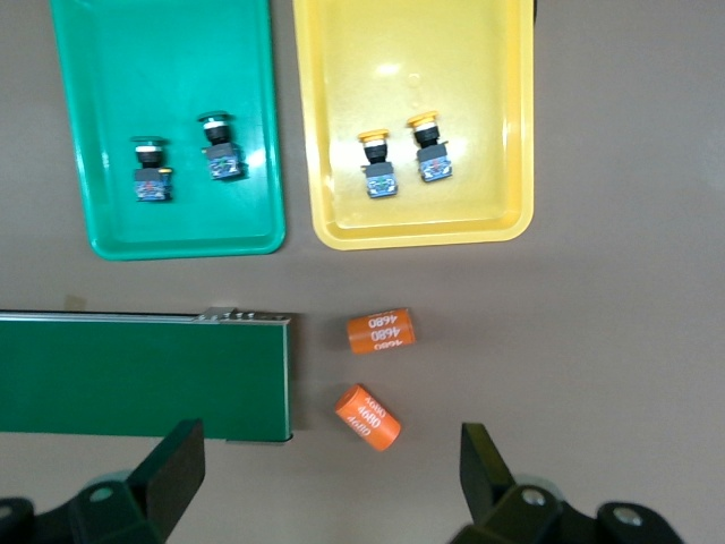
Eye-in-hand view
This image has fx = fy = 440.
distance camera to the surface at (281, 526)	0.639 metres
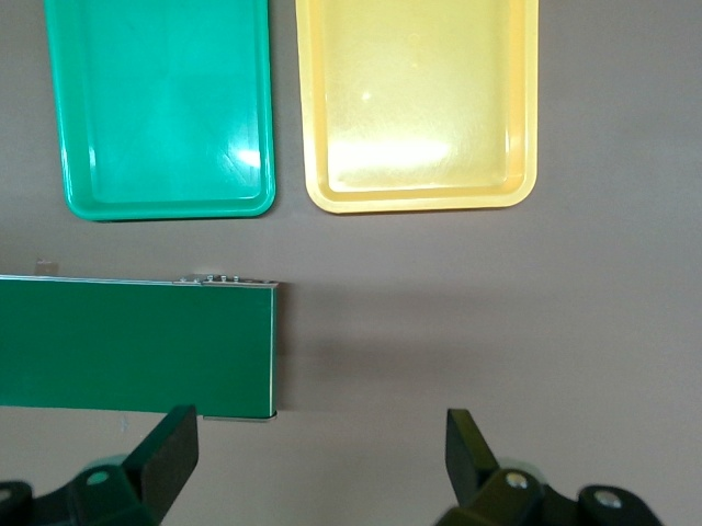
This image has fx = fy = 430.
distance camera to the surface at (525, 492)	0.100 metres
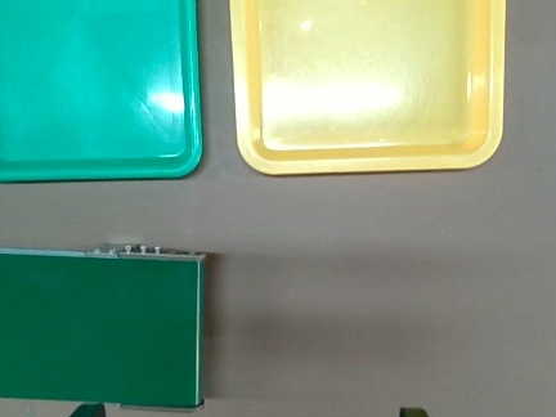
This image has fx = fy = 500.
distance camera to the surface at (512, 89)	0.513 metres
